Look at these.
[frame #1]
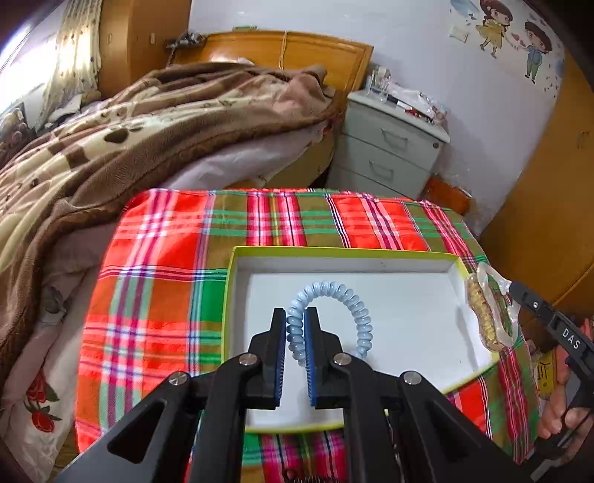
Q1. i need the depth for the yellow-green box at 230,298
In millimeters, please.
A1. 178 millimetres

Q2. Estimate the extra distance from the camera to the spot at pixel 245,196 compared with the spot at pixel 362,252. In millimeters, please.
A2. 67 millimetres

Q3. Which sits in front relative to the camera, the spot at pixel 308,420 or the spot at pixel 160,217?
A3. the spot at pixel 308,420

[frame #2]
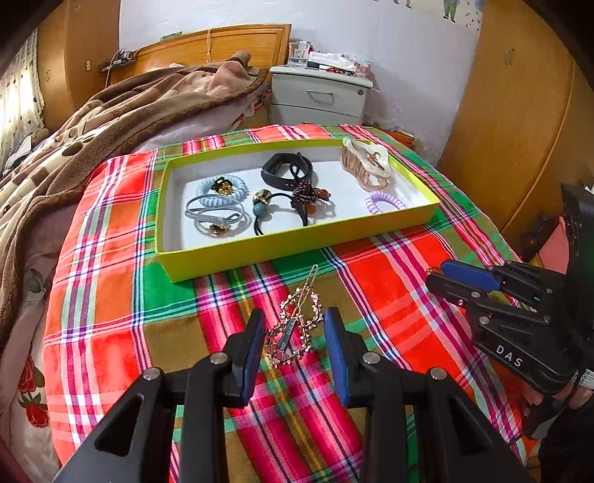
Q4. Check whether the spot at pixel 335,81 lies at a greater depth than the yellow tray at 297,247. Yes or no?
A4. yes

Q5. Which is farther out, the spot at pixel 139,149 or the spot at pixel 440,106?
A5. the spot at pixel 440,106

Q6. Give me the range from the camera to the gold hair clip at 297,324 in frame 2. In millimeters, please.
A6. 119 millimetres

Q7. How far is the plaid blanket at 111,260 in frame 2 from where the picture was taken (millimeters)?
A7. 162 millimetres

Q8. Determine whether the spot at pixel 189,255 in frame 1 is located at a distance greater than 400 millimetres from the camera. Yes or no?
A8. no

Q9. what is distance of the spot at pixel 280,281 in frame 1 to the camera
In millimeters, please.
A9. 219 millimetres

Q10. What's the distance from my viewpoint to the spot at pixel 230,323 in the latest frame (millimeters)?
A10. 145 millimetres

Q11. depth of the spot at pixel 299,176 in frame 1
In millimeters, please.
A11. 714 millimetres

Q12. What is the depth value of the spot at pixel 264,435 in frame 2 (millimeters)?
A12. 102 millimetres

